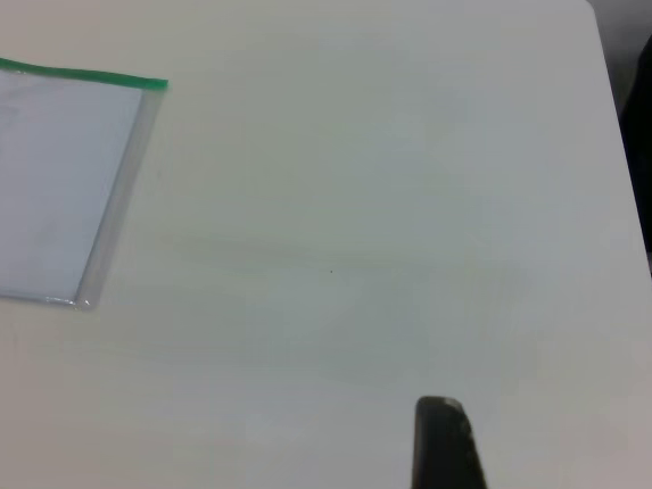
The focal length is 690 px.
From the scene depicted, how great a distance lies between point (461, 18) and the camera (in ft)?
2.336

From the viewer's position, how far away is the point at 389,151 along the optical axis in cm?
60.9

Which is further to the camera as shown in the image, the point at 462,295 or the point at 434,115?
the point at 434,115

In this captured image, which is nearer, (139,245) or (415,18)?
(139,245)

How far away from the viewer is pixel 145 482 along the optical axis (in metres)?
0.441

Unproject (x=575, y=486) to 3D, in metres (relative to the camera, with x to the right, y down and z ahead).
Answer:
(0.165, 0.161, 0.465)

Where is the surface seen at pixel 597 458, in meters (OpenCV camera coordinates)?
(0.185, 0.146, 0.476)

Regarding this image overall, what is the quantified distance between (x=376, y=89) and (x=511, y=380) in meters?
0.297

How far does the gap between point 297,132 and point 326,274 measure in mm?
146

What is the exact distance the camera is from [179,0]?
69.1 centimetres

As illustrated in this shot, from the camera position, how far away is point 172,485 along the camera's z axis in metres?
0.442

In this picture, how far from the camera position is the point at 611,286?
1.816 feet

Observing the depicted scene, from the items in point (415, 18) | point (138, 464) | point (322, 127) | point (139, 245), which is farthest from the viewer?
point (415, 18)

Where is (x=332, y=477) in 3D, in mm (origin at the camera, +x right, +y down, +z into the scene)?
(4, 153, 453)

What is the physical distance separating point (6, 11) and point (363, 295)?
442mm

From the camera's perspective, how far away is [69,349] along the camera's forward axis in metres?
0.485

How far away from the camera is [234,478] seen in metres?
0.448

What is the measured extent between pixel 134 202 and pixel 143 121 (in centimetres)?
8.8

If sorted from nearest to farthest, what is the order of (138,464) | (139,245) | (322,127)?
1. (138,464)
2. (139,245)
3. (322,127)

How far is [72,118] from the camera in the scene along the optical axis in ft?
1.961

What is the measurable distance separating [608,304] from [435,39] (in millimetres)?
311

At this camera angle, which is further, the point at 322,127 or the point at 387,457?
the point at 322,127

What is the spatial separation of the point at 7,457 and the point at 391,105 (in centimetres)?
42.4
